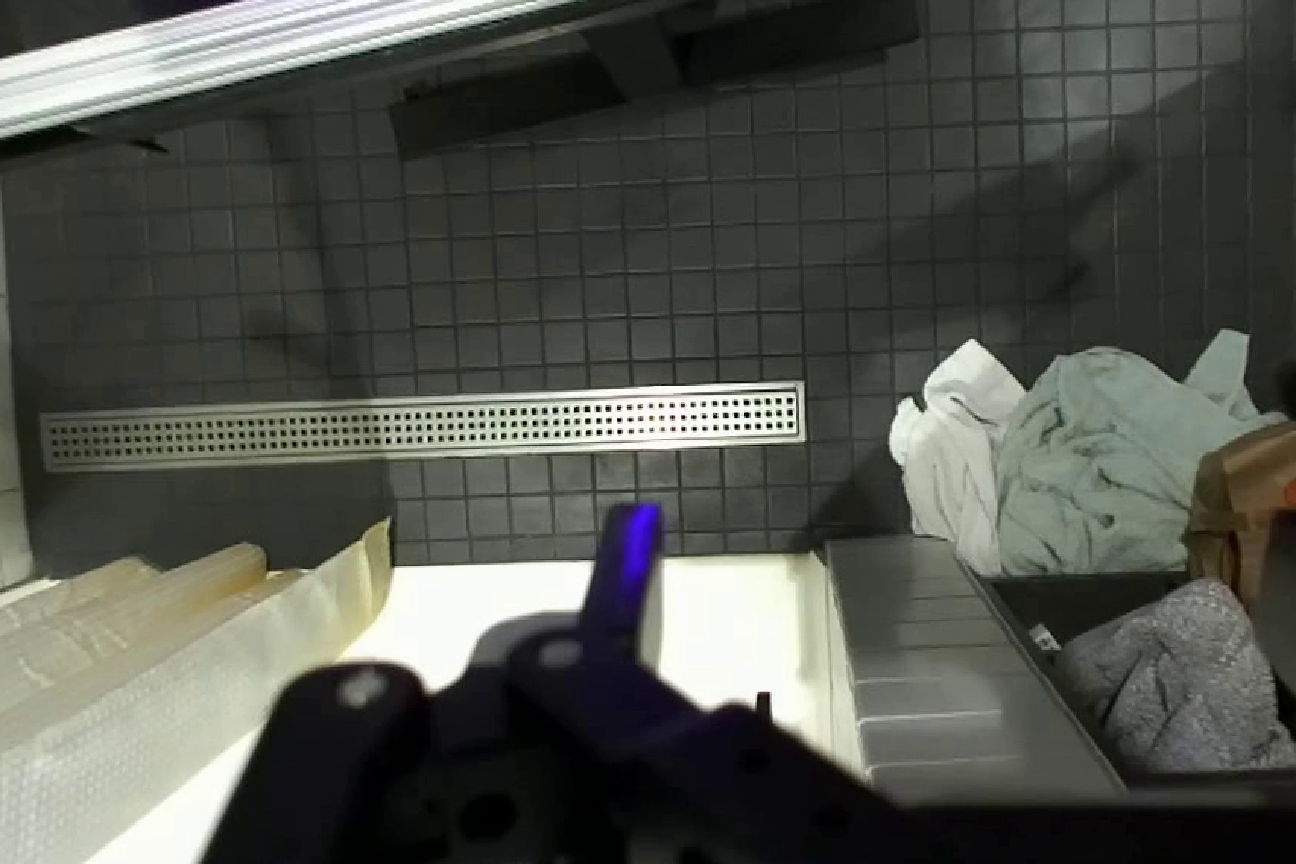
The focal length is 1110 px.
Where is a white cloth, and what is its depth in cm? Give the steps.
Pixel: (944, 439)
Endpoints: (889, 446), (992, 459)
Span in pixels = √((992 - 889)² + (459 - 446)²) = 104 px
Real span ≈ 12.1 cm
Distance = focal length · real span / span in pixels = 1110 · 12.1 / 104 = 129.1 cm
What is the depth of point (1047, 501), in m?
1.264
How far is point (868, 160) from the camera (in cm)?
131.6
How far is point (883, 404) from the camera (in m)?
1.342
